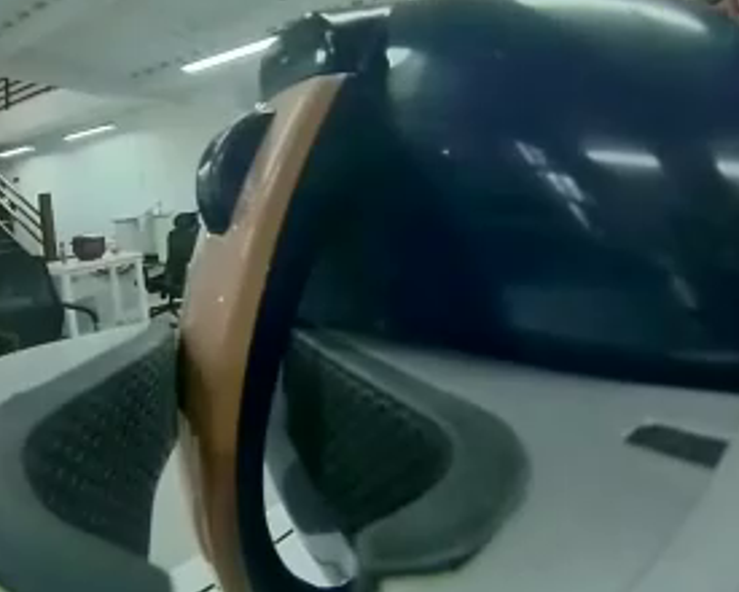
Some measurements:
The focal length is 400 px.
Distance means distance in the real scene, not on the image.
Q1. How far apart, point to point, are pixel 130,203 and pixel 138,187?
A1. 0.25m

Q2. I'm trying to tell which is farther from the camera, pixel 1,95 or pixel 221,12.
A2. pixel 1,95

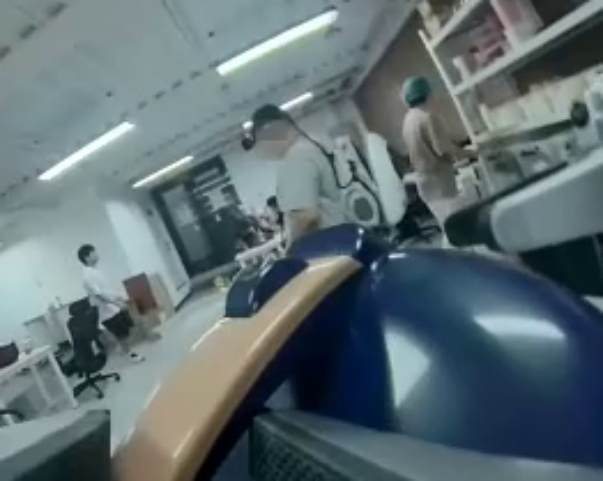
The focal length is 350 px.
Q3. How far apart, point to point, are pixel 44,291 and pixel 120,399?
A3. 2.27m

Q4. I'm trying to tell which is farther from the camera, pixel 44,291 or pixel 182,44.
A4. pixel 44,291

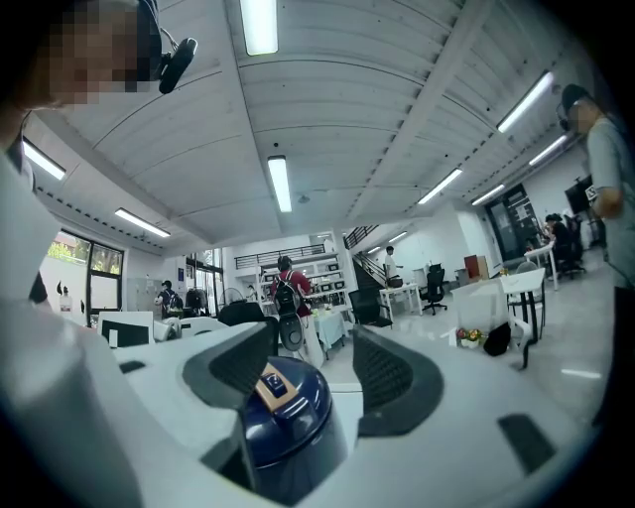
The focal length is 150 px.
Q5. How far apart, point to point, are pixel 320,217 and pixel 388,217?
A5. 2.02m

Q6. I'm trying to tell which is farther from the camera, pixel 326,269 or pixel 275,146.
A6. pixel 326,269

